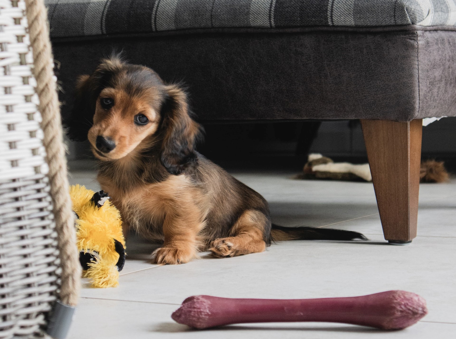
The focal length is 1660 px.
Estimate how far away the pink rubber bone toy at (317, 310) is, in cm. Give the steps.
Endpoints: (175, 310), (426, 308)
True size ≈ 25.1 cm
Size in pixels = √((426 − 175)² + (310 − 308)²) = 251 px
Depth = focal length × true size / size in pixels = 1660 × 25.1 / 251 = 166.0 cm
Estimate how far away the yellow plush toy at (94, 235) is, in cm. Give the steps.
Endpoints: (84, 186), (98, 287)
True size ≈ 11.3 cm
Size in pixels = √((98 − 84)² + (287 − 186)²) = 102 px
Depth = focal length × true size / size in pixels = 1660 × 11.3 / 102 = 183.9 cm
